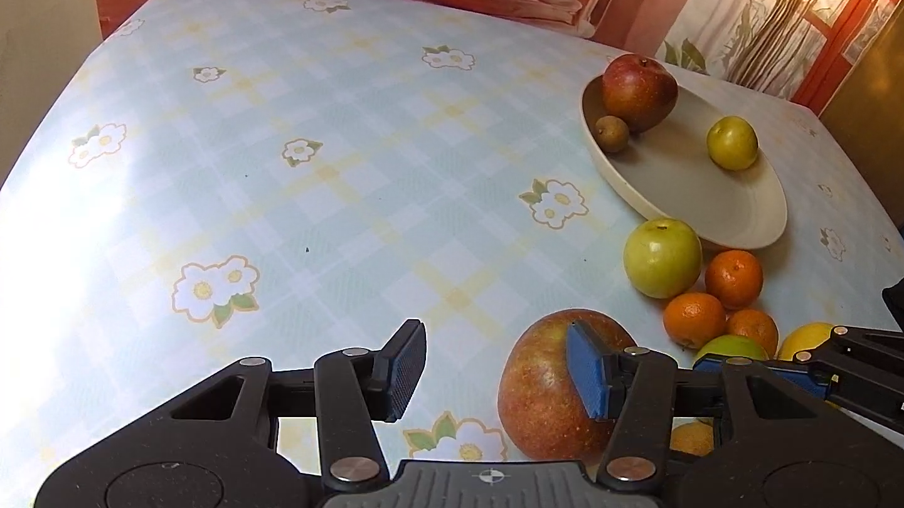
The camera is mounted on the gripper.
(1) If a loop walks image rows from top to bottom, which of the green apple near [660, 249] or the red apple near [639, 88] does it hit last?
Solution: The green apple
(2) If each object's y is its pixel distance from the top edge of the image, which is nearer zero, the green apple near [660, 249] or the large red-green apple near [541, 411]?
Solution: The green apple
